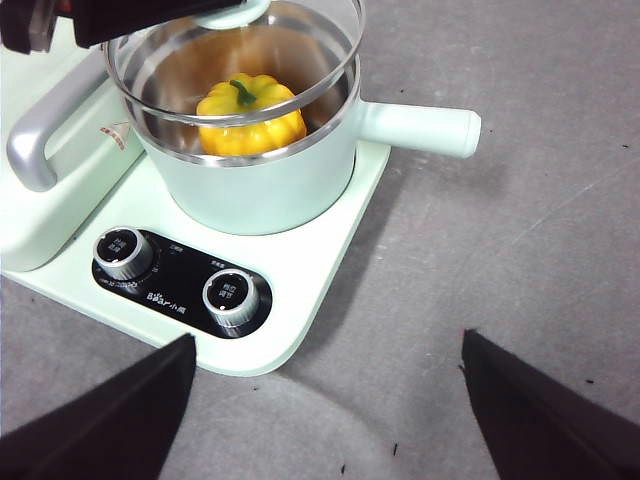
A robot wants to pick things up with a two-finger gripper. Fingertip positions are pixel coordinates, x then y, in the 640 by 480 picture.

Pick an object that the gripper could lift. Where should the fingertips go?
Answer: [[181, 316], [286, 289]]

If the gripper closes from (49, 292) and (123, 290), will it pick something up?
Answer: No

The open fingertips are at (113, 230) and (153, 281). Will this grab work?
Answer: Yes

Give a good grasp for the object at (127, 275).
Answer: [[88, 248], [165, 273]]

